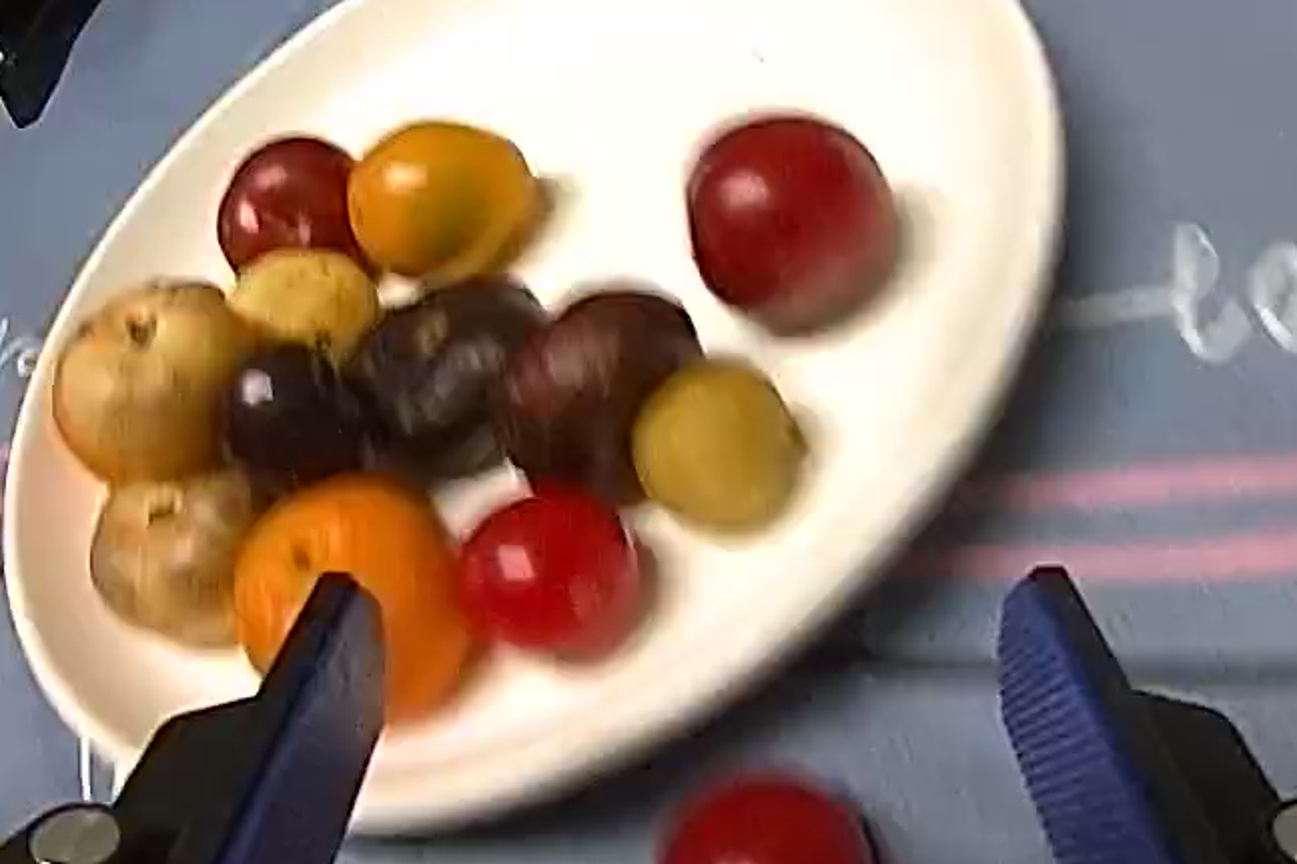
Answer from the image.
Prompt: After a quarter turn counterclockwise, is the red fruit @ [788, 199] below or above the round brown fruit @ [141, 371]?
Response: Above.

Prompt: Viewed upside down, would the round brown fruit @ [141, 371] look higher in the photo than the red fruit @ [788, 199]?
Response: Yes.

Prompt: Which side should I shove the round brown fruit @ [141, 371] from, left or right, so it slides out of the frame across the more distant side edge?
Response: Left.

